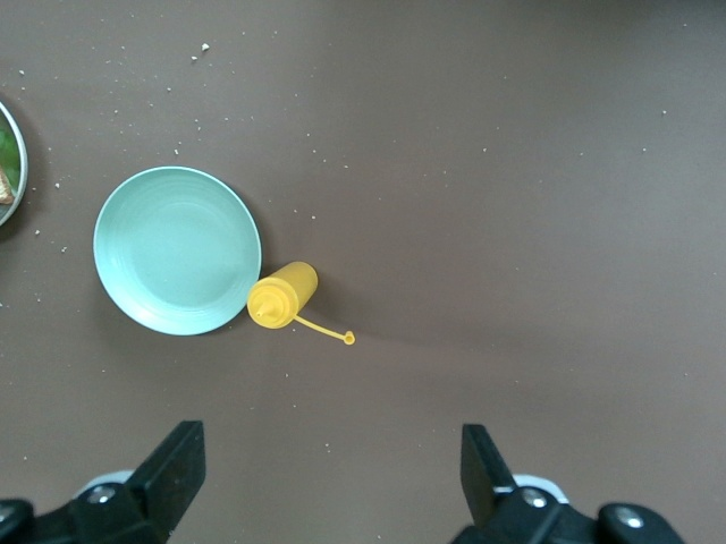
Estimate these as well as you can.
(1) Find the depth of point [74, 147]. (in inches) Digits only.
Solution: 20.3
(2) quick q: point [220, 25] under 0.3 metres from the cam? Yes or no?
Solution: no
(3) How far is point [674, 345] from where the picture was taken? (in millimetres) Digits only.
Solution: 542
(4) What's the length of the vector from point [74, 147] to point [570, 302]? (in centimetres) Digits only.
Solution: 62.4
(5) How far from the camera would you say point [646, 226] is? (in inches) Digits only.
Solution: 20.5
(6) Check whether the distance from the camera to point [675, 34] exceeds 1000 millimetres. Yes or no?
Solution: no
